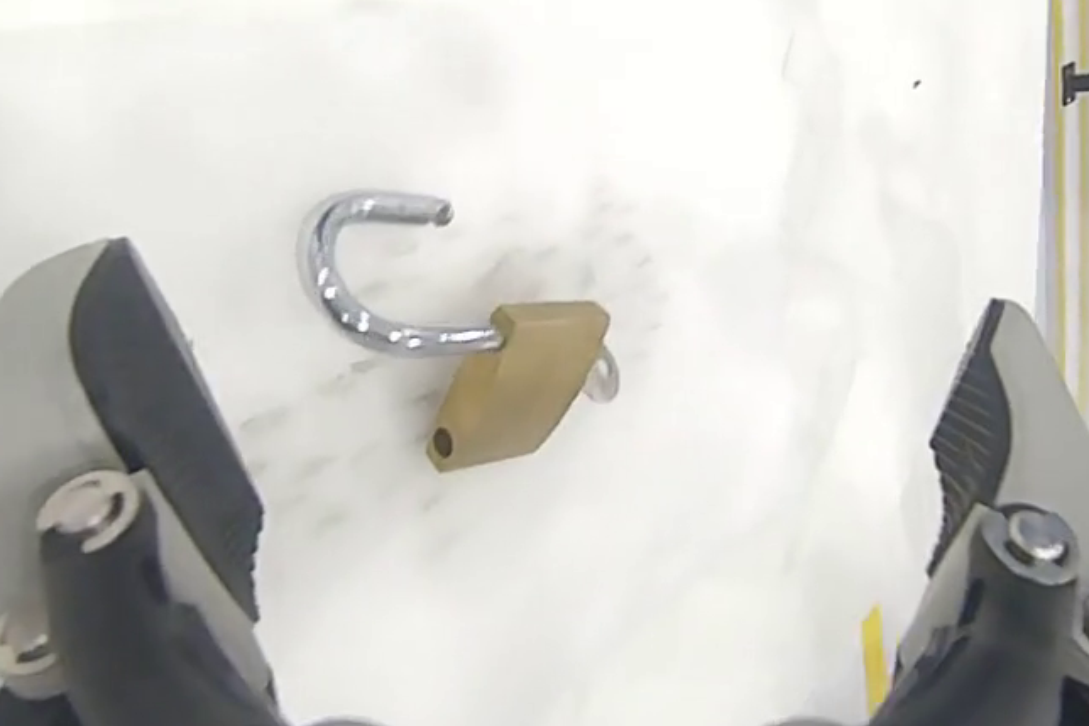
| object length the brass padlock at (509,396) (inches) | 1.9 |
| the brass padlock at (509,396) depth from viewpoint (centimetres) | 19.1 |
